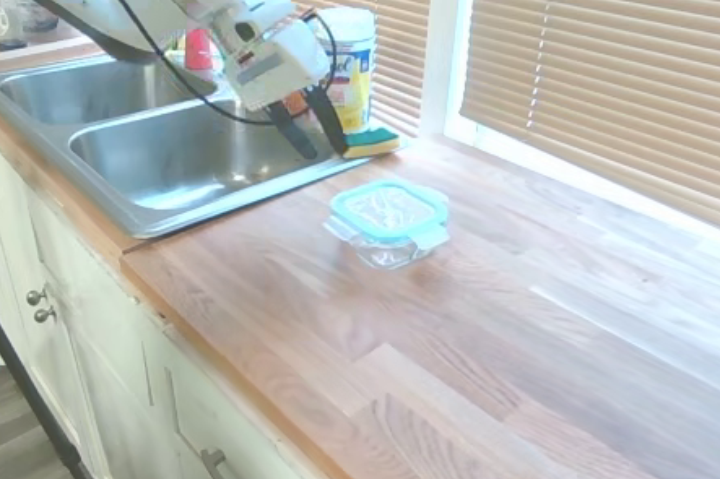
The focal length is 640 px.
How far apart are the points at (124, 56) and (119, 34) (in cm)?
2.8
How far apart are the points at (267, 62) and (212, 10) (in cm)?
10.9
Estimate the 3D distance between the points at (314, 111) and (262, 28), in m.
0.12
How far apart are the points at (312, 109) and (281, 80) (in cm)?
5.2
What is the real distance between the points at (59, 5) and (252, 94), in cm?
30.9
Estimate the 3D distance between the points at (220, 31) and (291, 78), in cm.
10.4
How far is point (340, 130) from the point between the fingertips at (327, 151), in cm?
5.6
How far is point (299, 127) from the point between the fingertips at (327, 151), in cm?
5.8
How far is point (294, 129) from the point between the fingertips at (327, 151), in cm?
6.0
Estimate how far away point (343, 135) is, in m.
0.82
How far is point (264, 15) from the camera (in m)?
0.73
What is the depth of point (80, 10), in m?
0.63
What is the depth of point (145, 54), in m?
0.72
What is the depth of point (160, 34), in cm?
70.7
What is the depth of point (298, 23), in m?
0.75
